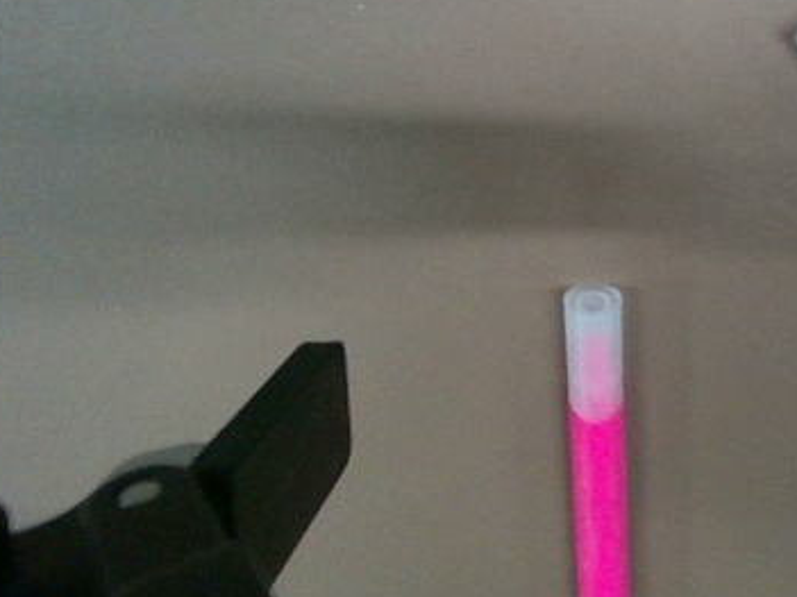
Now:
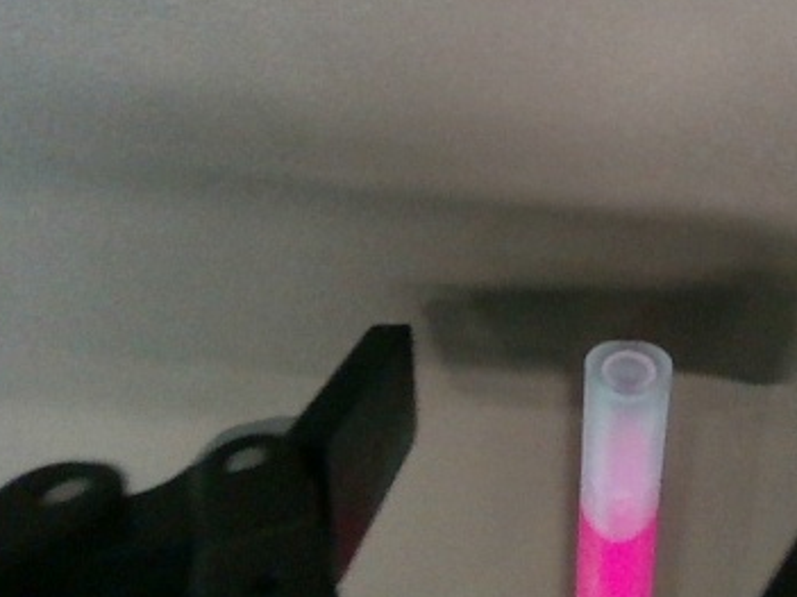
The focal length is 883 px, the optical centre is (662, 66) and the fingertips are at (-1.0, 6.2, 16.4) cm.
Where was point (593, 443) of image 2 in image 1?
[574, 351]
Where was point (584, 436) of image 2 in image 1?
[567, 347]
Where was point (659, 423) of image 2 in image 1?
[617, 332]
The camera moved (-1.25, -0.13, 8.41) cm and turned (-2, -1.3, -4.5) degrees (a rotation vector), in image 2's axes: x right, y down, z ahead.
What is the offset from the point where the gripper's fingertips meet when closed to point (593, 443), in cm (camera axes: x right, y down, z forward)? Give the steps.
Match in image 1: (574, 351)
Lens distortion: small
With the camera's turn undone = (574, 351) rotated by (2, 1.3, 4.5) degrees = (574, 310)
Shift in y = 310 − 443 = -133 px
Pixels from centre = 310 − 66 = 244 px
Depth = (focal length × move down − pixels from centre × move ahead) ÷ shift = (883 × (-0.13) − 244 × 8.41) ÷ (-133) = (-114.79 − 2052.04) ÷ (-133) = -2166.83 ÷ (-133) = 16.3 cm
Right of the camera = (x − centre x) × depth ÷ focal length = (593 − 662) × 16.3 ÷ 883 = -1.3 cm
Down from the camera = (y − centre y) × depth ÷ focal length = (443 − 66) × 16.3 ÷ 883 = 7.0 cm
Offset = (right, down, depth) − fingertips = (-1.3, 7.0, 16.3) − (-1.0, 6.2, 16.4) = (-0.3, 0.8, -0.1) cm
Between the fingers? yes
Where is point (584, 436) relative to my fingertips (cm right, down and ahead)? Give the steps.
Match in image 1: (567, 347)
Lens distortion: small
With the camera's turn undone = (567, 347) rotated by (2, 1.3, 4.5) degrees = (568, 305)
Shift in y = 305 − 436 = -131 px
Pixels from centre = 305 − 66 = 239 px
Depth = (focal length × move down − pixels from centre × move ahead) ÷ shift = (883 × (-0.13) − 239 × 8.41) ÷ (-131) = (-114.79 − 2009.99) ÷ (-131) = -2124.78 ÷ (-131) = 16.2 cm
Right of the camera = (x − centre x) × depth ÷ focal length = (584 − 662) × 16.2 ÷ 883 = -1.4 cm
Down from the camera = (y − centre y) × depth ÷ focal length = (436 − 66) × 16.2 ÷ 883 = 6.8 cm
Offset = (right, down, depth) − fingertips = (-1.4, 6.8, 16.2) − (-1.0, 6.2, 16.4) = (-0.4, 0.6, -0.2) cm
Between the fingers? yes
